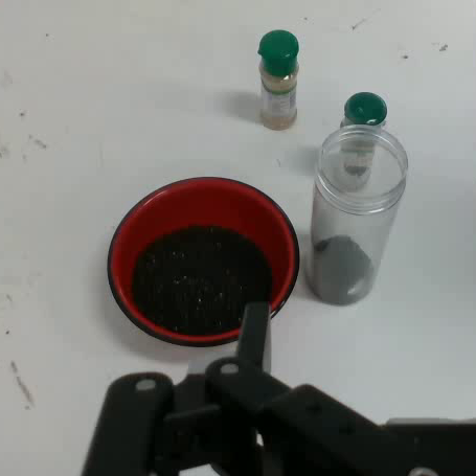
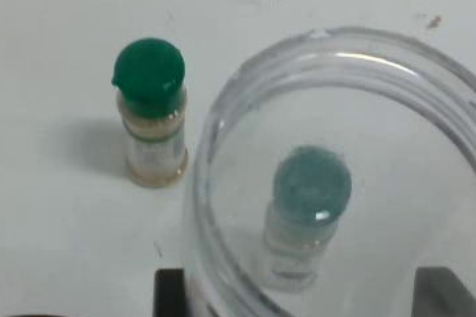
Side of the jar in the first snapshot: right.
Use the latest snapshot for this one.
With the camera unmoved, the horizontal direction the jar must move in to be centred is right.
